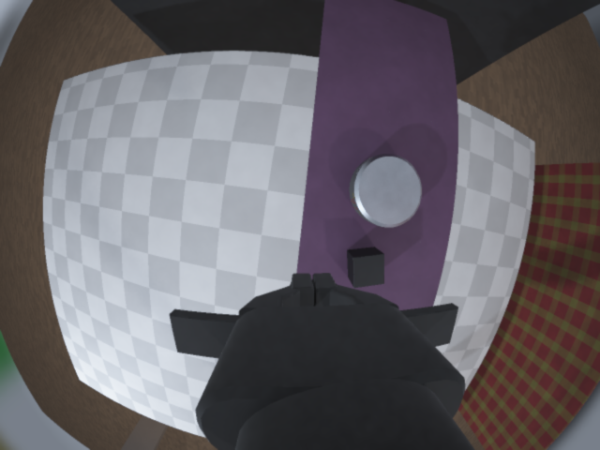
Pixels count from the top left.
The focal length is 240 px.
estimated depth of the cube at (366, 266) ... 259 mm
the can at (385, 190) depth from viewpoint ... 250 mm
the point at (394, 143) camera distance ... 277 mm
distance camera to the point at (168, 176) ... 280 mm
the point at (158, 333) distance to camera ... 313 mm
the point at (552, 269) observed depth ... 317 mm
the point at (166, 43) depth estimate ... 517 mm
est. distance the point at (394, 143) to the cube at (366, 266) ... 159 mm
